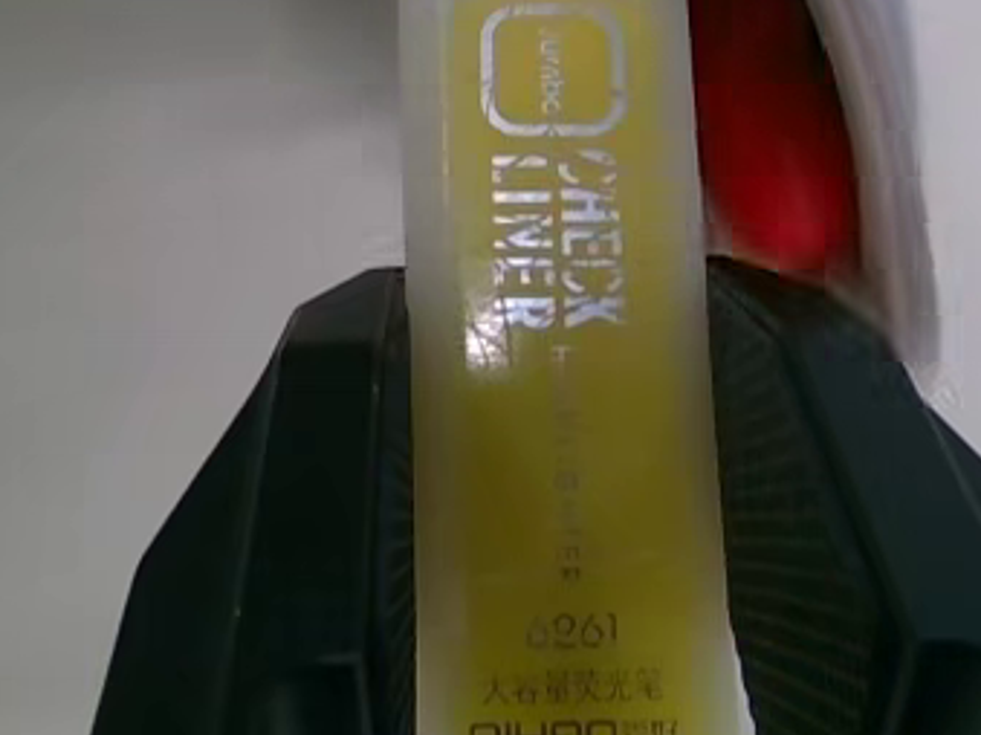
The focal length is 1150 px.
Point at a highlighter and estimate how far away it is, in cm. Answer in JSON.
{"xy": [539, 250], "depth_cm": 8.8}
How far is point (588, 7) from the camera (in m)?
0.092
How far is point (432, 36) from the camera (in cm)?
9.2
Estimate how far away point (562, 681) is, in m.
0.085
